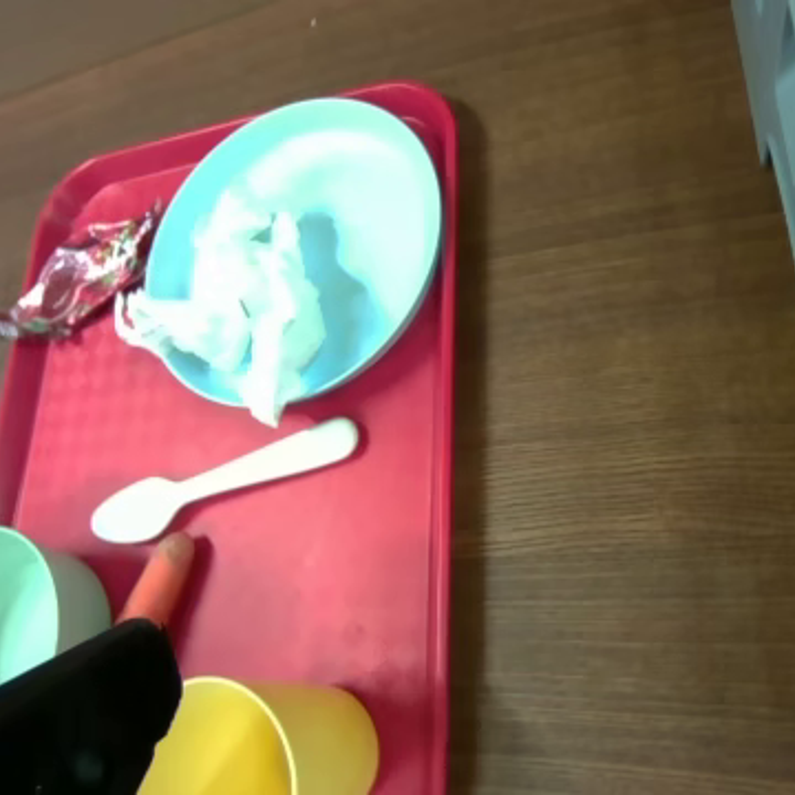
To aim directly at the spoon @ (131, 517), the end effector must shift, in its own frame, down.
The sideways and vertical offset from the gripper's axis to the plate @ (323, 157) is 11 cm to the left and 2 cm up.
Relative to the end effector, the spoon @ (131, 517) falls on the left.
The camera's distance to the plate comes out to 42 cm.
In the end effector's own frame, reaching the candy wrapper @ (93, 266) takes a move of 26 cm to the left, 4 cm down and 36 cm forward.
